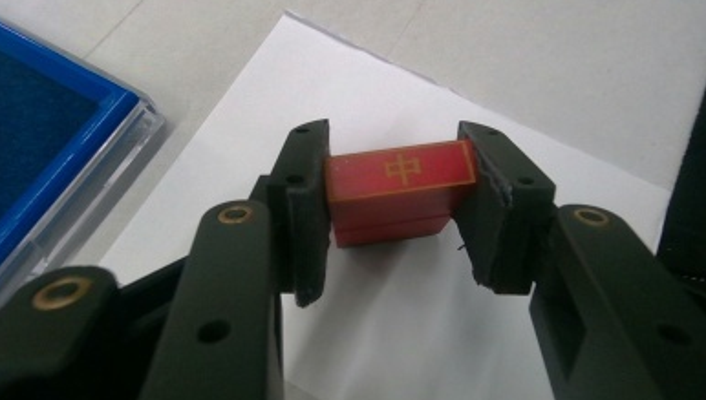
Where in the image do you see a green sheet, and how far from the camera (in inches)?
no green sheet visible
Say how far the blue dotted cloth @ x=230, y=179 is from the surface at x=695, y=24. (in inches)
no blue dotted cloth in view
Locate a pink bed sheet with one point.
not in frame
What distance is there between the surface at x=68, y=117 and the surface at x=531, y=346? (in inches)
6.0
